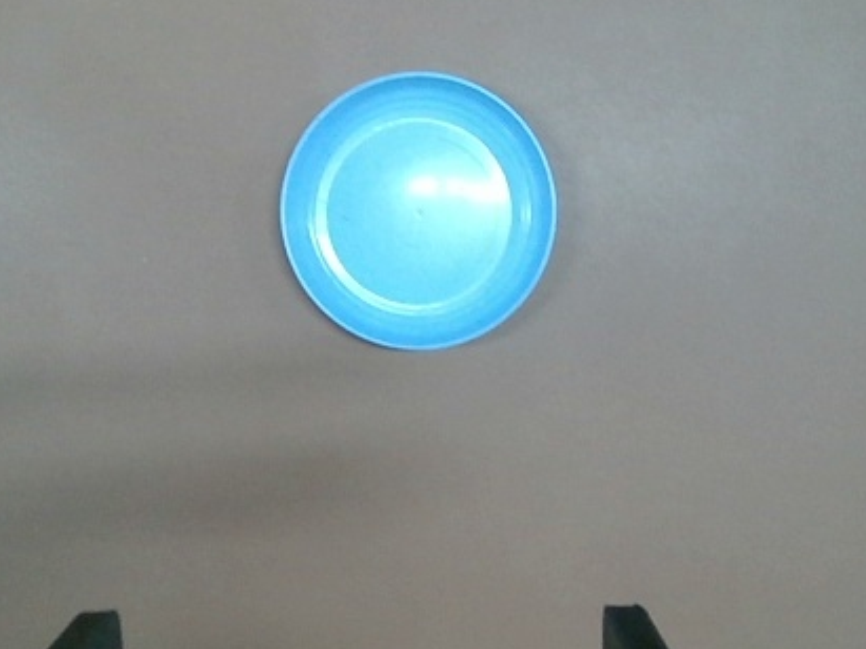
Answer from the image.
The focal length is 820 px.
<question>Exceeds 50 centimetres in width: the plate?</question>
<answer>No</answer>
